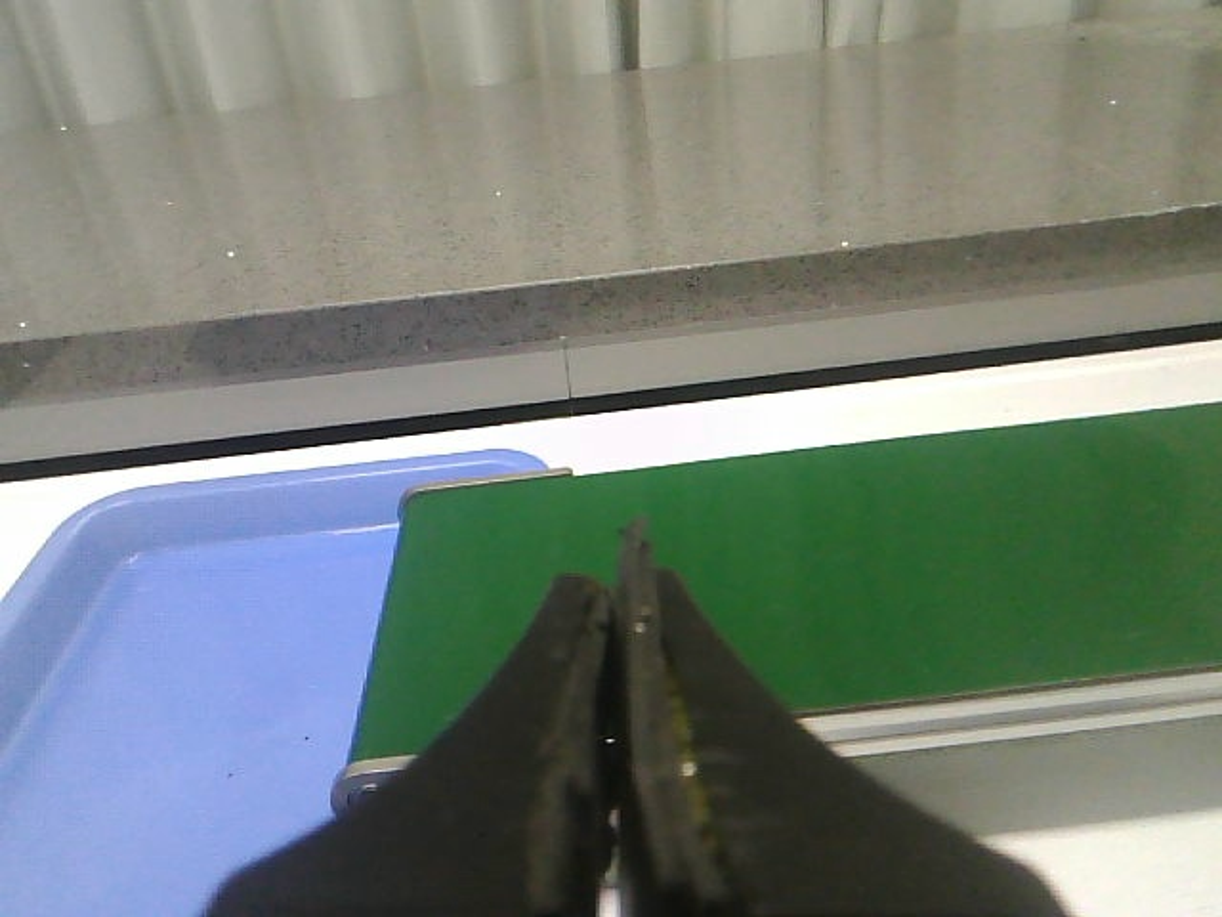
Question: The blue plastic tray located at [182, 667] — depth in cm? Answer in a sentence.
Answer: The blue plastic tray located at [182, 667] is at a depth of 44.4 cm.

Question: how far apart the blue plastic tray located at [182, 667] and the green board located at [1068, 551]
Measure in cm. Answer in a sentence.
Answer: Taking depth into account, the blue plastic tray located at [182, 667] and the green board located at [1068, 551] are 39.0 cm apart.

